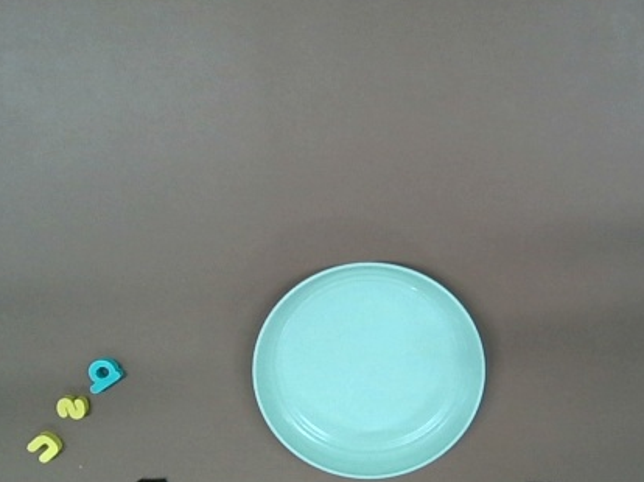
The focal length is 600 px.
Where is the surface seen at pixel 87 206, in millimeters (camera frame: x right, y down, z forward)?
(-193, -28, 528)

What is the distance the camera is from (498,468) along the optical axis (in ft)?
1.758

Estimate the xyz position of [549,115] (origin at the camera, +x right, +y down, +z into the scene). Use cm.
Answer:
(18.5, -10.2, 47.7)

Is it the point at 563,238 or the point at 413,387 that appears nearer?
the point at 563,238

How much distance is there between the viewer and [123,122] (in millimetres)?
512

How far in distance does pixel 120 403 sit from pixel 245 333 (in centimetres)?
13.4

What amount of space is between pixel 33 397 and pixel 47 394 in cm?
1.3

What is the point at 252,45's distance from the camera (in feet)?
1.611

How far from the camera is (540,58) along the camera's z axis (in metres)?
0.470

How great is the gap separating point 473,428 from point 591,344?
5.16 inches

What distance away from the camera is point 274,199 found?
511 millimetres

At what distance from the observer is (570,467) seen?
0.529 m

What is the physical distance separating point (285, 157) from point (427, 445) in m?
0.279

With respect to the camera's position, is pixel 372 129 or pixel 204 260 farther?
pixel 204 260

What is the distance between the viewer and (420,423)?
0.527m

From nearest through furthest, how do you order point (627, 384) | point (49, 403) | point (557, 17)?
point (557, 17) → point (627, 384) → point (49, 403)

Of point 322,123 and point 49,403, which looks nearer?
point 322,123

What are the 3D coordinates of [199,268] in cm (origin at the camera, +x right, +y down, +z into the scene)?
(-10.2, 2.4, 52.8)

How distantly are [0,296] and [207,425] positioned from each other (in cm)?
21.0

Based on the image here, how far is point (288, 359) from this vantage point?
529 mm

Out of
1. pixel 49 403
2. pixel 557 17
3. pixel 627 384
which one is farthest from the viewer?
pixel 49 403

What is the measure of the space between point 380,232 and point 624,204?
0.680ft

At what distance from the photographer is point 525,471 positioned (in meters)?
0.534
